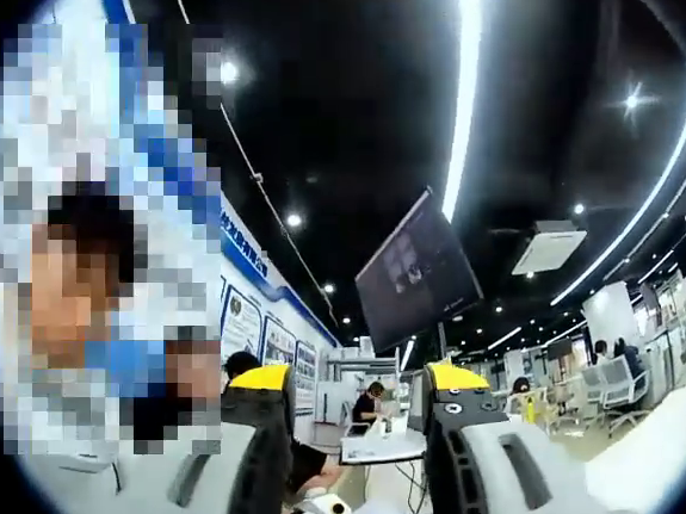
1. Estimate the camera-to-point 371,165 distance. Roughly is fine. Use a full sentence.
Along the camera's viewing axis, point 371,165 is 7 ft out.
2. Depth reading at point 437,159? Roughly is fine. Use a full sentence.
The distance from the camera to point 437,159 is 7 ft.
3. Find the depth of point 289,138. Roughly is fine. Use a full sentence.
In camera coordinates, point 289,138 has a depth of 7 ft.
